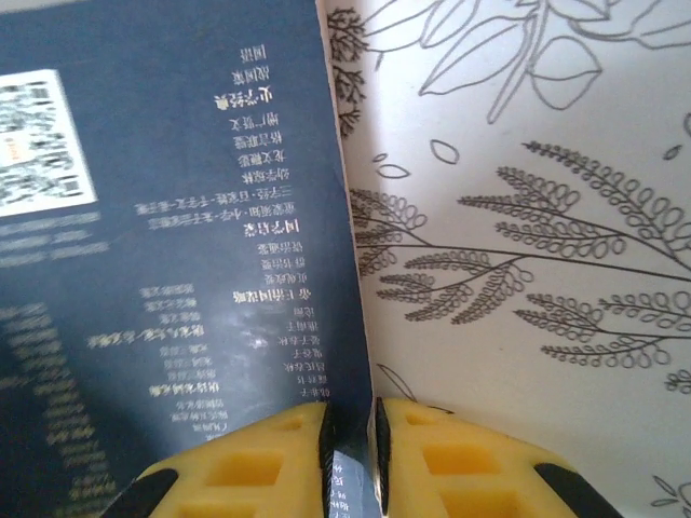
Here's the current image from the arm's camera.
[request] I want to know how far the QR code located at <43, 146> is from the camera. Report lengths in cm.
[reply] 8.2
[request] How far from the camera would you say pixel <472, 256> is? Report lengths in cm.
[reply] 7.5
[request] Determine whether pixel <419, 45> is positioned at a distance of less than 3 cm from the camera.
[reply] No
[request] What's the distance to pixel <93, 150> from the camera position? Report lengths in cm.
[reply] 8.1
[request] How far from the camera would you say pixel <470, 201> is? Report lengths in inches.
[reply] 2.9
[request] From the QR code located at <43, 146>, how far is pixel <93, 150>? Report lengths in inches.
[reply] 0.4
